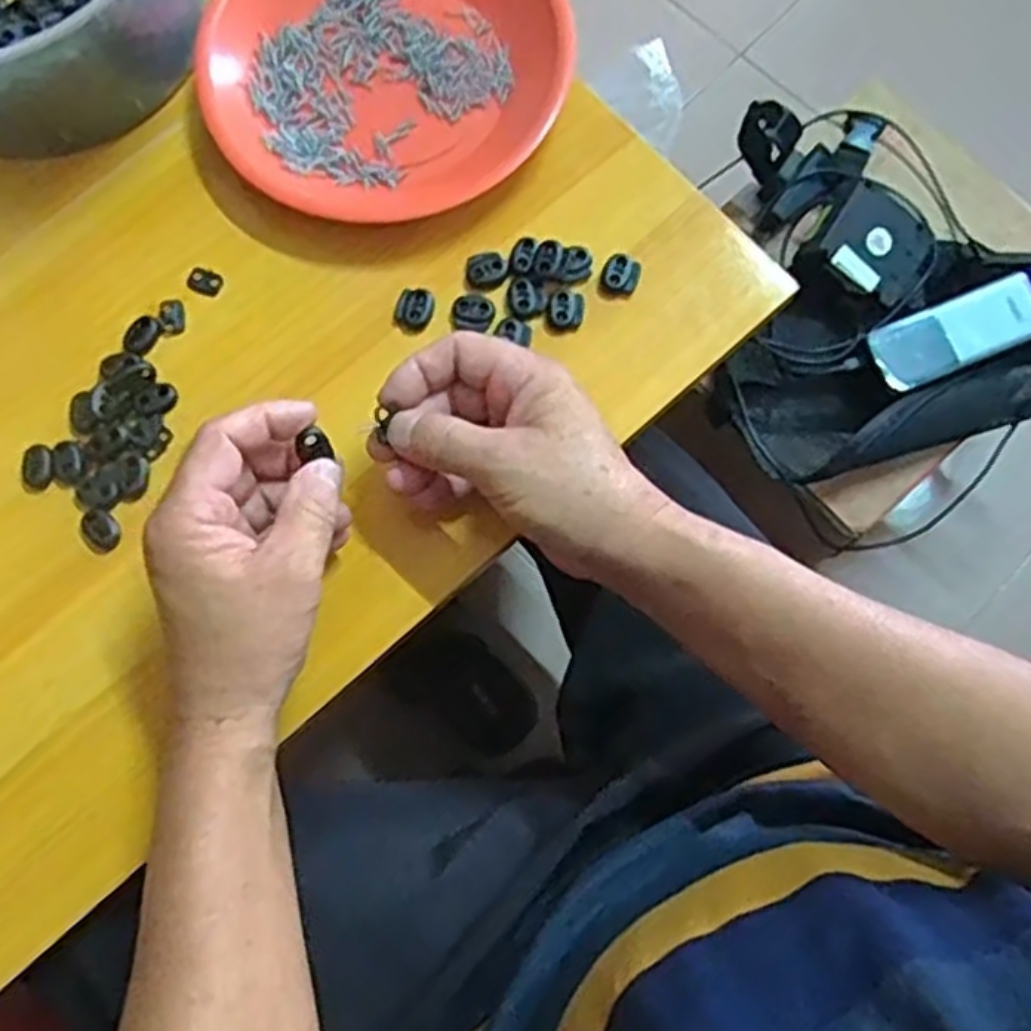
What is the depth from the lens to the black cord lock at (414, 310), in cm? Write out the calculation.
Edges: (414, 288), (414, 334)
Real span across the view ≈ 2.4 cm
Span in the image = 334 − 288 = 46 px
Focal length ≈ 940 px
Depth = focal length × real span ÷ span in the image = 940 × 2.4 ÷ 46 = 49.0 cm
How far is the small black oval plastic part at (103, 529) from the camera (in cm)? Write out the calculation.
Edges: (100, 510), (100, 554)
Real span across the view ≈ 2.2 cm
Span in the image = 554 − 510 = 44 px
Depth = focal length × real span ÷ span in the image = 940 × 2.2 ÷ 44 = 47.0 cm
